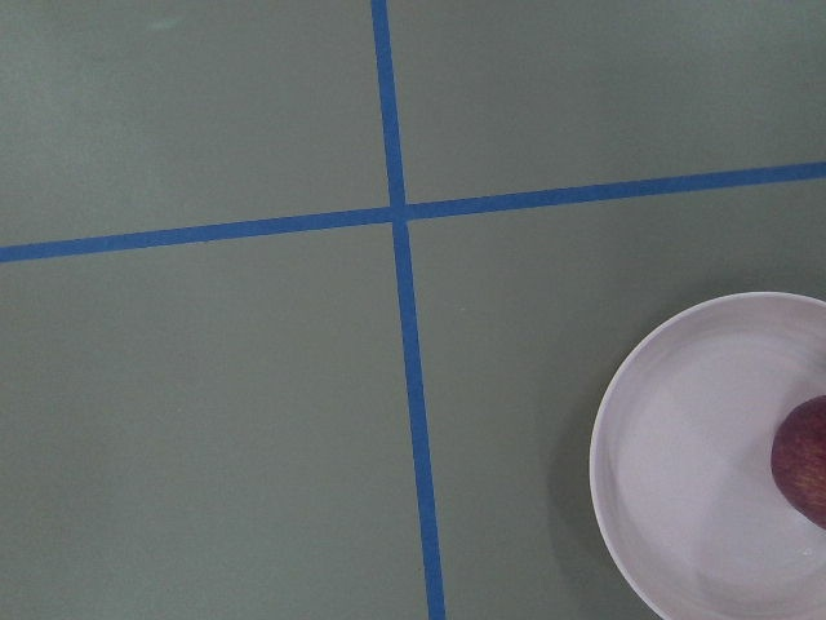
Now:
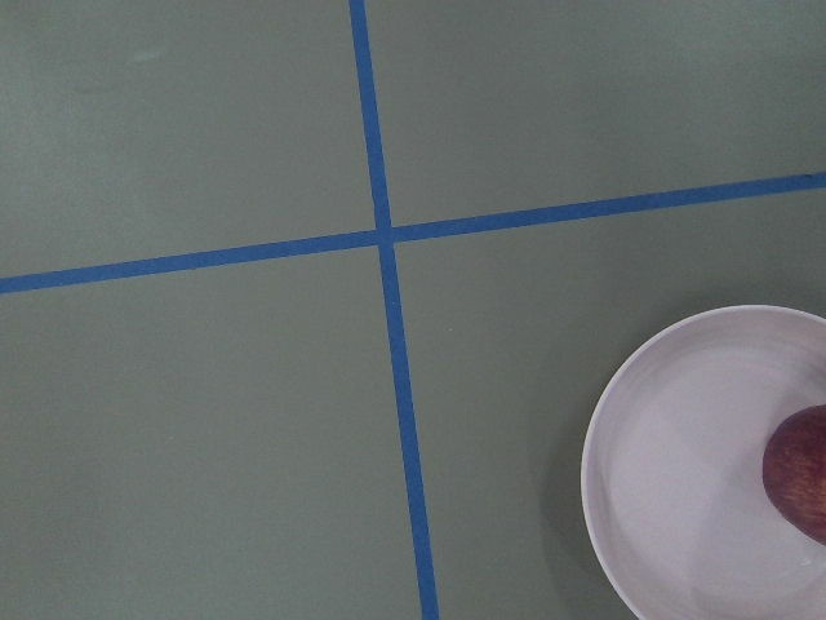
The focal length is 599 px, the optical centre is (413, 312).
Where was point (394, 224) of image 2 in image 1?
[408, 201]
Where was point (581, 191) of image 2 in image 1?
[598, 173]
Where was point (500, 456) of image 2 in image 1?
[508, 437]
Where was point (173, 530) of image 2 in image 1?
[180, 501]
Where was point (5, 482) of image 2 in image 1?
[14, 449]
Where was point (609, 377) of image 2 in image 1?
[620, 361]
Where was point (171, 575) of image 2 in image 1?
[177, 545]
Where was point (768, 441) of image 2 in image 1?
[778, 428]
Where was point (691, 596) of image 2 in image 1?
[694, 580]
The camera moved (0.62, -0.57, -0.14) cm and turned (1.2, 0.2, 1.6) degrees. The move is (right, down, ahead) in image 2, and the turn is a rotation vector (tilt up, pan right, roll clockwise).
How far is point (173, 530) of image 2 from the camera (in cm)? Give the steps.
Same point in image 1: (180, 501)
Lens distortion: small
Corrected for the turn = (180, 501) rotated by (-1.2, -0.2, -1.6) degrees = (182, 522)
Parallax in x = 182 - 173 = 9 px, too small to triangulate
Estimated depth ≈ 36.9 cm
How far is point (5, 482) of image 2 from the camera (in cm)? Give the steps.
Same point in image 1: (14, 449)
Lens distortion: small
Corrected for the turn = (14, 449) rotated by (-1.2, -0.2, -1.6) degrees = (13, 474)
Parallax in x = 13 - 5 = 8 px, too small to triangulate
Estimated depth ≈ 37.6 cm
